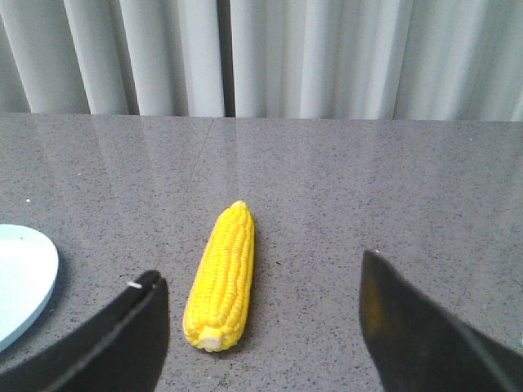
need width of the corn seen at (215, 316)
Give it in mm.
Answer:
47mm.
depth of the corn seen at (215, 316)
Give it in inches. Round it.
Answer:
12in.
